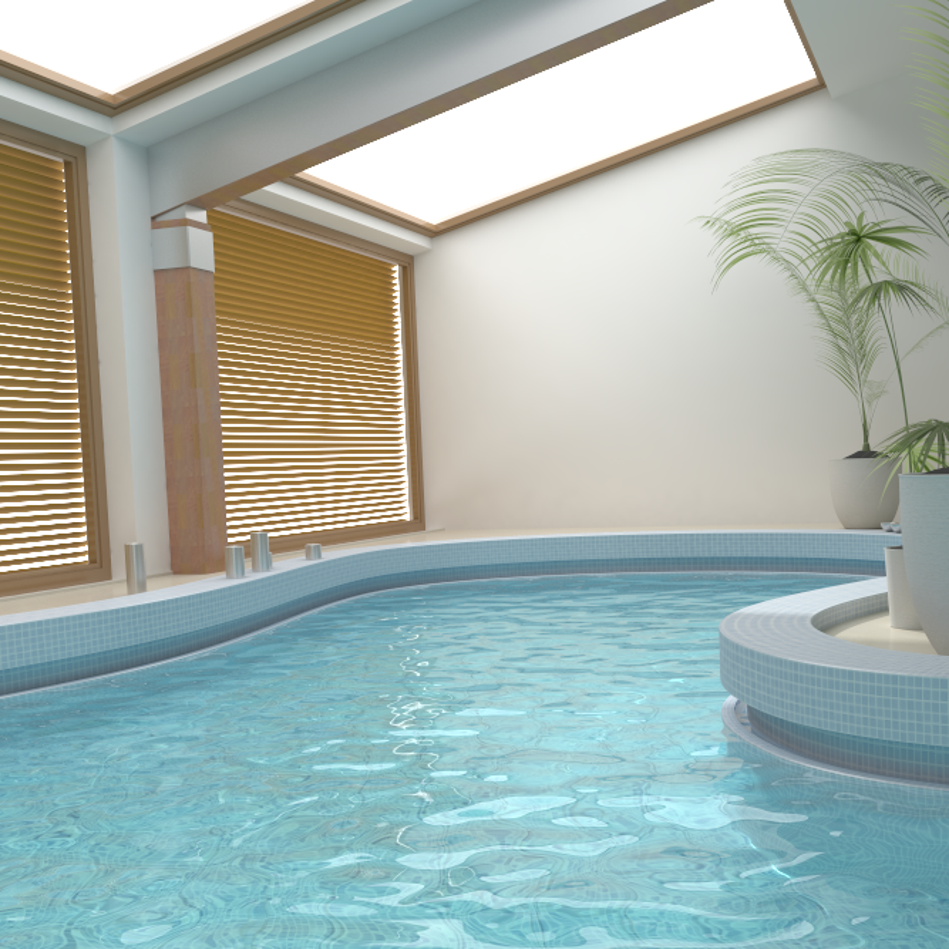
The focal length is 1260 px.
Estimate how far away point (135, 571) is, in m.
7.61
